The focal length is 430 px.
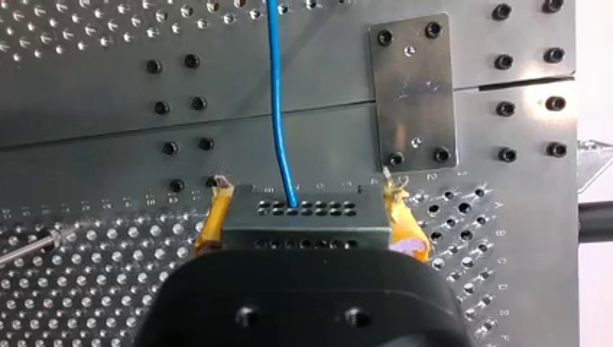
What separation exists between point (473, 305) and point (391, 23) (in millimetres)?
210

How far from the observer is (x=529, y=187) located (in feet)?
0.972

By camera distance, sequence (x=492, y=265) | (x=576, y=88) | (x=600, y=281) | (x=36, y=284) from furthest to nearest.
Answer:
(x=36, y=284), (x=600, y=281), (x=492, y=265), (x=576, y=88)

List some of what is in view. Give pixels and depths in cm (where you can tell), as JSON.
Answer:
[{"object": "grey metal connector", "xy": [307, 217], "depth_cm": 11.4}, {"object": "blue cable", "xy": [279, 109]}]

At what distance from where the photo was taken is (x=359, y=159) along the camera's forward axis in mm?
315

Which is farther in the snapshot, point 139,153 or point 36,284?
point 36,284

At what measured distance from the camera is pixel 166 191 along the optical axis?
348 mm

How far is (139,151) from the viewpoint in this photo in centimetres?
34.5

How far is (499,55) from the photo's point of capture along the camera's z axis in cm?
28.4

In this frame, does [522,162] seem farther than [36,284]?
No

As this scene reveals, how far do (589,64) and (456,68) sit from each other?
93mm

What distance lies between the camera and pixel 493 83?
28.8 cm

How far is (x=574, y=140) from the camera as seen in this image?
28.4 centimetres

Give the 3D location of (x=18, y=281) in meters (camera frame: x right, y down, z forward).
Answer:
(-0.261, 0.093, 0.394)

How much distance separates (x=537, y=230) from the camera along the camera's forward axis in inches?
11.85

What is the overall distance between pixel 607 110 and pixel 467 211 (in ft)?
0.395

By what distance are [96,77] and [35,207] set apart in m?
0.130

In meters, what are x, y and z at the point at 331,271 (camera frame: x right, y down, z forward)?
(0.005, 0.018, 0.085)
